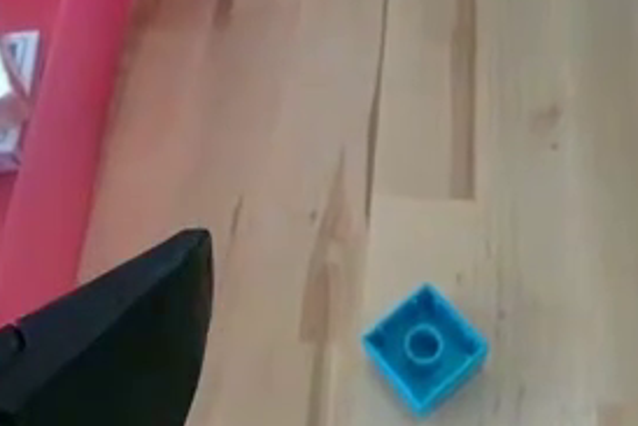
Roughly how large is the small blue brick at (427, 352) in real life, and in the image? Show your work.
True size ≈ 3.6 cm
Opposite edges: (391, 309), (458, 389)
Size in the image = √((458 - 391)² + (389 - 309)²) = 104 px
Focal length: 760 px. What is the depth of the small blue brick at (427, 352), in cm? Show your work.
Depth = focal length × true size / size in the image = 760 × 3.6 / 104 = 26.3 cm
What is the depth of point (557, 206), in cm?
31.1
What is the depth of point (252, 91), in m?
0.352
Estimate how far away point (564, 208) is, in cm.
31.0
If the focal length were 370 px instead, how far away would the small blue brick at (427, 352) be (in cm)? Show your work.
Depth = focal length × true size / size in the image = 370 × 3.6 / 104 = 12.8 cm
